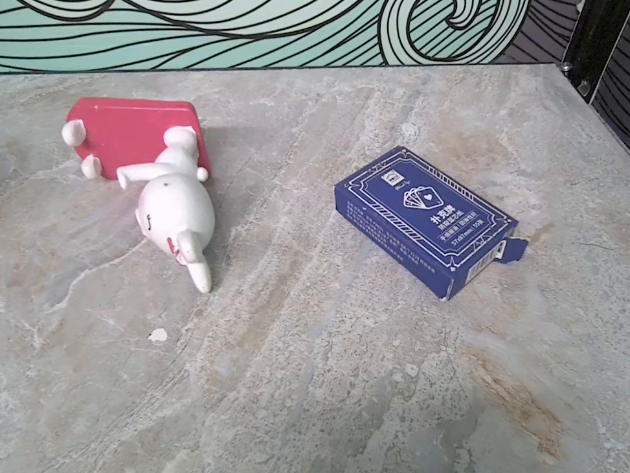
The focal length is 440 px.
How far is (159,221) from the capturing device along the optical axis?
237 millimetres

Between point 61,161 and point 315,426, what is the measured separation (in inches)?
9.79

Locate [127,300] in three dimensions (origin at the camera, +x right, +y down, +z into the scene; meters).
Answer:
(-0.097, 0.032, 0.239)

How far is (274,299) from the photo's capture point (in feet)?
0.774

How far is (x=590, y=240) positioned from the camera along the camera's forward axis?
0.857 feet

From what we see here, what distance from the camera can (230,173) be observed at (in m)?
0.307

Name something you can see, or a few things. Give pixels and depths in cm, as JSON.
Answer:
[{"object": "card box", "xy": [425, 218], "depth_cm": 24.9}]

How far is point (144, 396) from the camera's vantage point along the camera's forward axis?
0.202 metres

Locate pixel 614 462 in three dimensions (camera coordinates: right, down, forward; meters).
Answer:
(0.130, 0.092, 0.172)

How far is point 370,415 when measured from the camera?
192mm

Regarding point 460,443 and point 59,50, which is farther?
point 59,50

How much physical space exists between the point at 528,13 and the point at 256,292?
1.260 feet

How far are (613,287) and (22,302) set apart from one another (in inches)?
12.64

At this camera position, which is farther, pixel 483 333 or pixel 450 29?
pixel 450 29

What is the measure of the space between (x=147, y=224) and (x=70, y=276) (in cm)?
5.0

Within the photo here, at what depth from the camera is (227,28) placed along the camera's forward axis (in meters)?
0.429

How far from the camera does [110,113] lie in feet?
0.897
